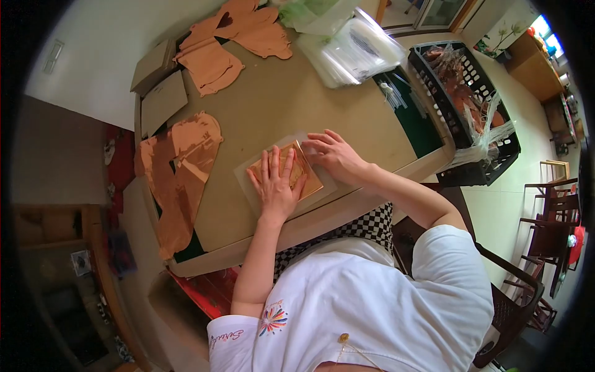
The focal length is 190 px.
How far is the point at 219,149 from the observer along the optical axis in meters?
0.444

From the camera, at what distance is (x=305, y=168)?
42.0 cm

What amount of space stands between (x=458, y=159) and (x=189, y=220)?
2.544 feet

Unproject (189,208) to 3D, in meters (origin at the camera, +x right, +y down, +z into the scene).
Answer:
(-0.305, 0.065, 0.449)

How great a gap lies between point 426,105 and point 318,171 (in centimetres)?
35.5

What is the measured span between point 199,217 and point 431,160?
0.607 metres

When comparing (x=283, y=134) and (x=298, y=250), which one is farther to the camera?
(x=298, y=250)

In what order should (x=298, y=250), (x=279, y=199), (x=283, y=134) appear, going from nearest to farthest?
(x=279, y=199) < (x=283, y=134) < (x=298, y=250)

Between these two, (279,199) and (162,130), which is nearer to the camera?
(279,199)

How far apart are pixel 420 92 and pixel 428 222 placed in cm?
35.4

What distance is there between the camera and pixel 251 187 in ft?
1.406

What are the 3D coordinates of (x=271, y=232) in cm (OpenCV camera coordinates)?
(-6.2, 9.6, 37.0)

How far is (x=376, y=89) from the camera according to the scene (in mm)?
419

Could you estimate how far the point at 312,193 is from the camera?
1.358 feet

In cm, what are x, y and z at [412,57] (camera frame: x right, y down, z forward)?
(33.1, -38.2, 40.7)

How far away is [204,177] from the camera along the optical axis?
0.442m

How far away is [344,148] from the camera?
37.3cm

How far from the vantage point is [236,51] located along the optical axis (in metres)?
0.454

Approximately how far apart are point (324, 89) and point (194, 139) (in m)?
0.365

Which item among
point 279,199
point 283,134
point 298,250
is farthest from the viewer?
point 298,250

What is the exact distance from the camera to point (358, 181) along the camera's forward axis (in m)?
0.368

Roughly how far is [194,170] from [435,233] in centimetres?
54.8
